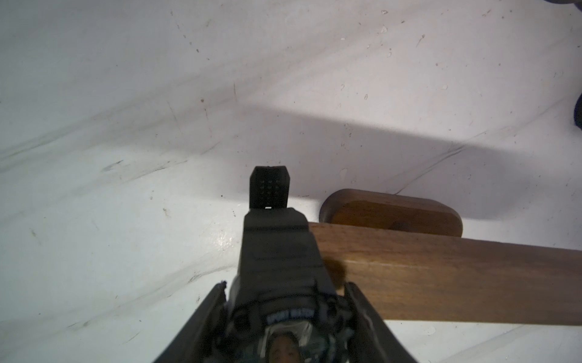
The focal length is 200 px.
At what distance from the camera does the black watch at (273, 251) appear? [cm] Round it.
Answer: Depth: 8 centimeters.
please estimate depth for the surface at (50, 129)
[cm] Round it.
Answer: The camera is 14 centimeters from the surface at (50, 129).
I want to know how far the surface at (97, 25) is from the black watch at (273, 251). [cm] Round it.
Answer: That's roughly 17 centimeters.
Give me the range from the camera to the surface at (148, 48). [cm] Round it.
Answer: It's roughly 13 centimeters from the lens.
between the surface at (479, 197) and the surface at (385, 351) which is further from camera
Answer: The surface at (479, 197) is more distant.
is the surface at (312, 72) further away than 30 centimeters from cam
Yes or no?
Answer: no
Depth estimate for the surface at (97, 25), please. [cm] Round it.
Answer: I'd estimate 13 centimeters.
